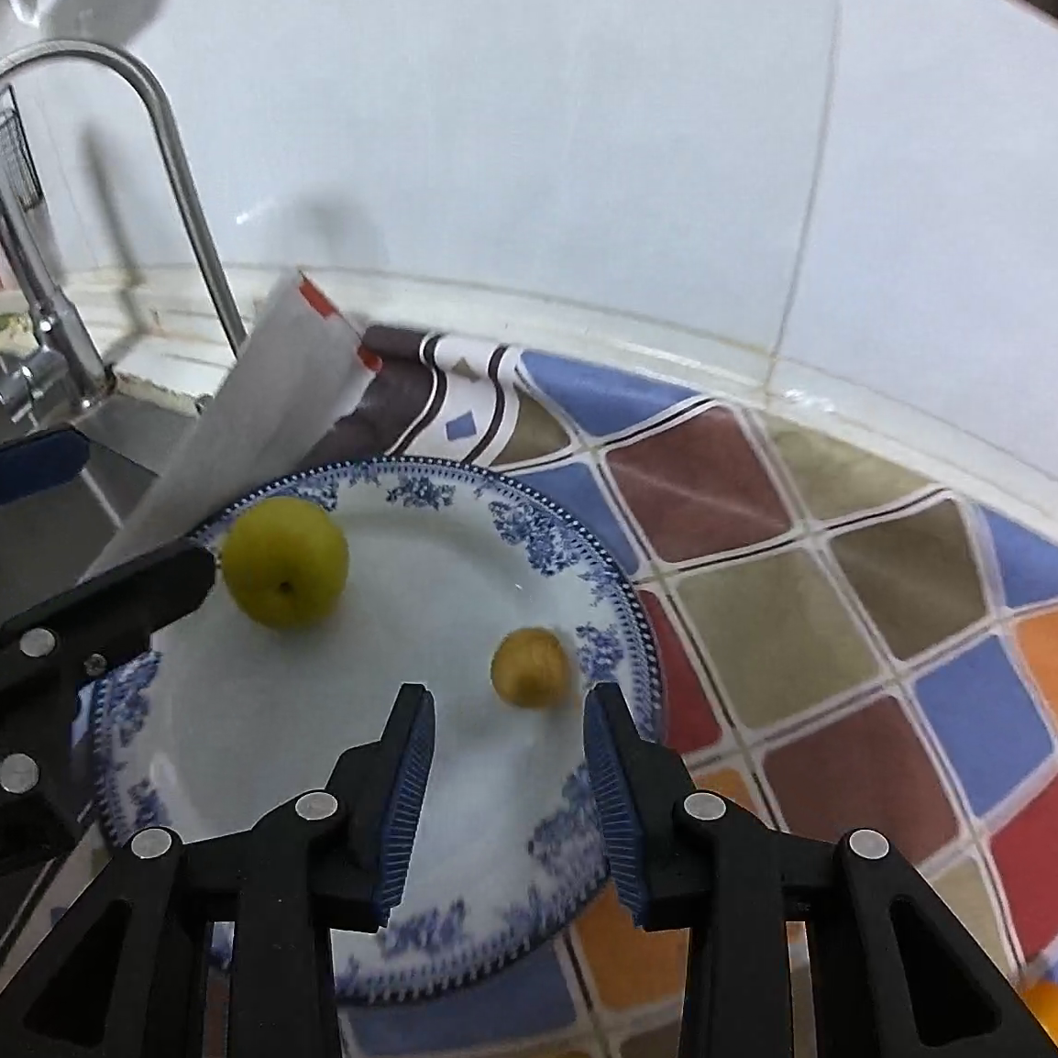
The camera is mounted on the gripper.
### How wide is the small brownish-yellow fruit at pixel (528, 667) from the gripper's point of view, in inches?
roughly 1.0 inches

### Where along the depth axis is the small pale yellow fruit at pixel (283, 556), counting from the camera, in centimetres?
roughly 18.3 centimetres

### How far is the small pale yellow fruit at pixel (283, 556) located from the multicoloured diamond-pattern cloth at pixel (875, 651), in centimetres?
roughly 22.6 centimetres

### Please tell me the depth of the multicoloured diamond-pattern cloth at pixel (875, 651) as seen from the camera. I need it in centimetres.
roughly 18.9 centimetres

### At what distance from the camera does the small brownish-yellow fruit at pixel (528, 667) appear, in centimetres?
roughly 17.4 centimetres

